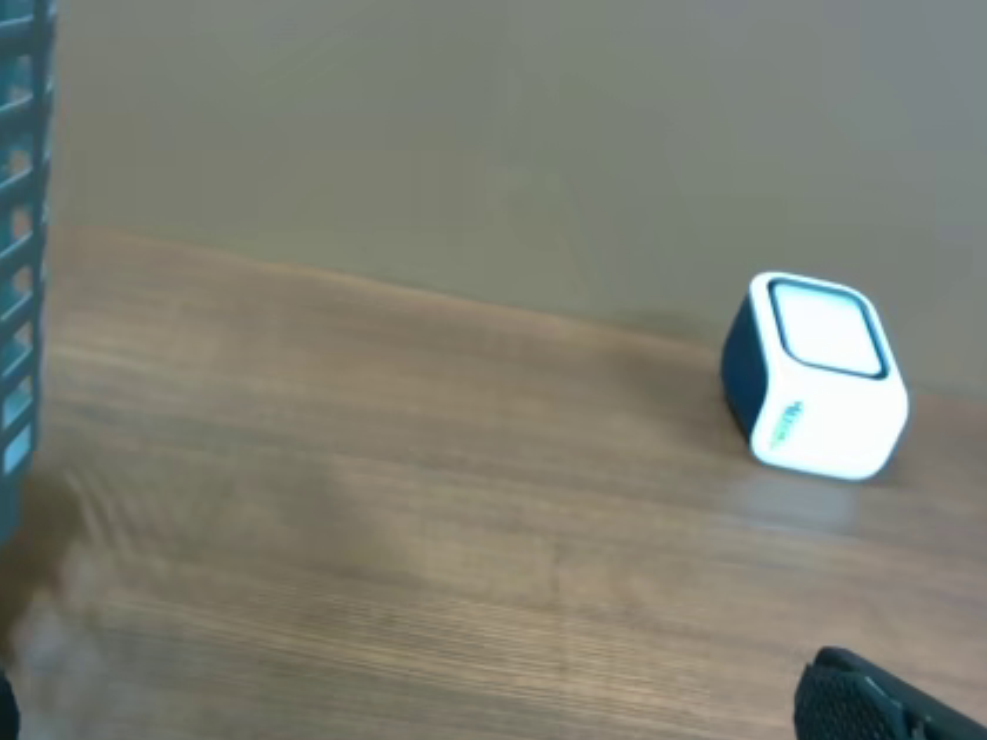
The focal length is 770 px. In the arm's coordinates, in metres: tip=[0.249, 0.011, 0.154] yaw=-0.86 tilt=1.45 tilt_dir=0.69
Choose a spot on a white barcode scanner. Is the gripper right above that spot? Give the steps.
White barcode scanner: at (814, 386)
Spot straight below the gripper: below the picture
Gap right in the picture ≈ 0.270 m
Gap up in the picture ≈ 0.339 m
Picture right, in the arm's axes = (cos(yaw), sin(yaw)) = (cos(-0.86), sin(-0.86)) = (0.652, -0.758)
Picture up, in the arm's axes = (-sin(yaw), cos(yaw)) = (0.758, 0.652)
Move = gap right × picture right + gap up × picture up = 0.270 × (0.652, -0.758) + 0.339 × (0.758, 0.652) = (0.433, 0.016) m
New position = tip + move = (0.249, 0.011) + (0.433, 0.016) = (0.682, 0.027) m
Distance to move = √(0.433² + 0.016²) = 0.433 m
Lined up (within 0.02 m)? 0.433 ≥ 0.02, so no
